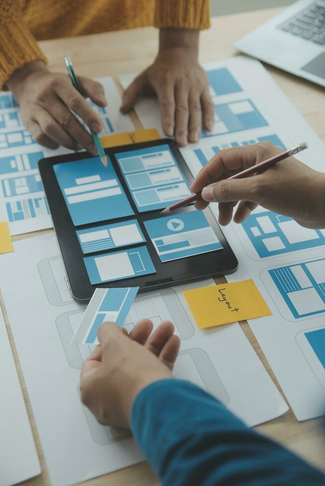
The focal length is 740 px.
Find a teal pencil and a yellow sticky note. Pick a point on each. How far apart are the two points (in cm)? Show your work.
Teal pencil: pixel (80, 90), depth ≈ 90.6 cm
Yellow sticky note: pixel (226, 303), depth ≈ 73.0 cm
Gap in the image plane ≈ 29.7 cm
Depth gap = 90.6 − 73.0 = 17.6 cm
Distance = √(gap in the image plane² + depth gap²) = √(29.7² + 17.6²) = 34.5 cm
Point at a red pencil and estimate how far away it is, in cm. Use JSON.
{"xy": [243, 174], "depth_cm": 73.6}
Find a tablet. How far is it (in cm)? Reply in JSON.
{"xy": [130, 220], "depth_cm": 78.9}
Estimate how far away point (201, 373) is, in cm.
67.4
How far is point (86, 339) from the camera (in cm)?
68.8
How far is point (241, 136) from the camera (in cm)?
91.5
